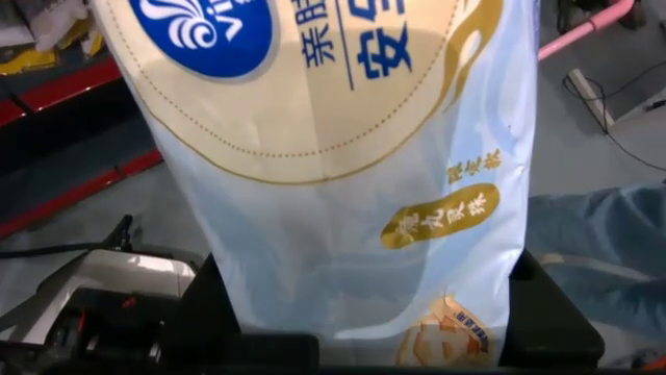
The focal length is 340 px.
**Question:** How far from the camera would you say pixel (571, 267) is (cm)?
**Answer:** About 108.0 centimetres from the camera.

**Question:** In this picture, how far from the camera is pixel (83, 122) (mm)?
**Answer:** It's about 1032 millimetres away.

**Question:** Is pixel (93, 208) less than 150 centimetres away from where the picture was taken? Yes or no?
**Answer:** yes

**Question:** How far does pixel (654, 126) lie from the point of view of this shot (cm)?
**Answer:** It's about 156.8 centimetres away.

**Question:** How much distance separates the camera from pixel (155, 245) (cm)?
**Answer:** Estimated at 110.8 centimetres.

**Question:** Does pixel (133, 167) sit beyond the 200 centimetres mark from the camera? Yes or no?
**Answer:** no

